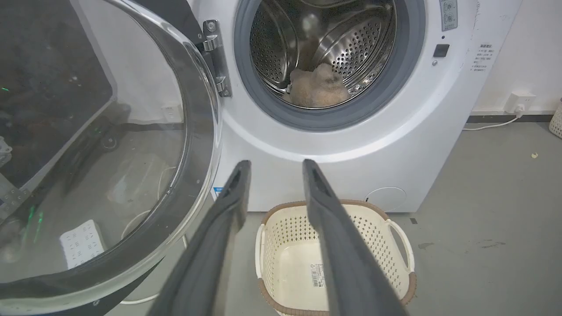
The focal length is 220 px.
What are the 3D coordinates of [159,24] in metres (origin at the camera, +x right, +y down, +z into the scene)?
(-0.113, -0.121, 0.196)

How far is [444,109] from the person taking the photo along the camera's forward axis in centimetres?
42.4

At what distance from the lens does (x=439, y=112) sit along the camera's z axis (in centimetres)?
42.9

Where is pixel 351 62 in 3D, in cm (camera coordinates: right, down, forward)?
(23.8, -30.1, 71.1)

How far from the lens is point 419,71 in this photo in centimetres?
40.1

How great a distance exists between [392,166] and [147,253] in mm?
523

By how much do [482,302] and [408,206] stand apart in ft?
0.869

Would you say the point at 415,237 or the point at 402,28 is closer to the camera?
the point at 402,28

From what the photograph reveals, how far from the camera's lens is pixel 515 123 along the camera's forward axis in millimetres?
1008

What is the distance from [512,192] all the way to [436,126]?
56.0cm

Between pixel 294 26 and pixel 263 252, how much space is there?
2.223 feet

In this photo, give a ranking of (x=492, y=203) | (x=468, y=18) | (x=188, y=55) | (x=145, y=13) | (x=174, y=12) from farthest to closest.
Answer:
(x=492, y=203) → (x=468, y=18) → (x=174, y=12) → (x=188, y=55) → (x=145, y=13)

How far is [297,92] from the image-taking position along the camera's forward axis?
686mm

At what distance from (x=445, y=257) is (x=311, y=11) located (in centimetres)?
81.3

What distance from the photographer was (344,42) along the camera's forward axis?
0.704m

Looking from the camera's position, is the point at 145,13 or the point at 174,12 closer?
the point at 145,13

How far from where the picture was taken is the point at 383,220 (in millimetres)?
494

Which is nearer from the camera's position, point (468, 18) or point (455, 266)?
point (468, 18)

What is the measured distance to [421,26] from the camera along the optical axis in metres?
0.352

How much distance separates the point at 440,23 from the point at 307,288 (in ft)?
2.003

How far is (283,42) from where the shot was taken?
725mm

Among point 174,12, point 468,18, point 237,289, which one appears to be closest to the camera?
point 174,12

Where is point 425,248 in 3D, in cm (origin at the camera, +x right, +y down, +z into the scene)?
(40.4, 26.4, 58.1)
